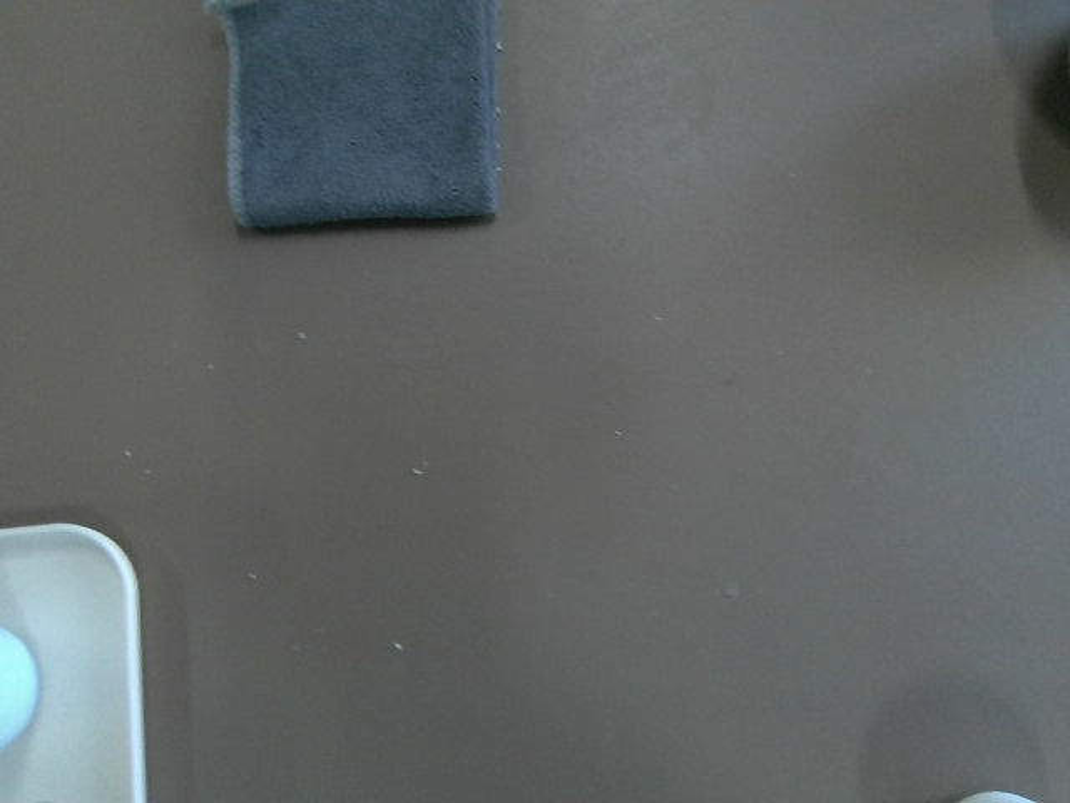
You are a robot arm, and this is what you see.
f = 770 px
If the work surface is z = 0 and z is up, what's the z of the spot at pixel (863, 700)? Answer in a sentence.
It's 0 mm up.
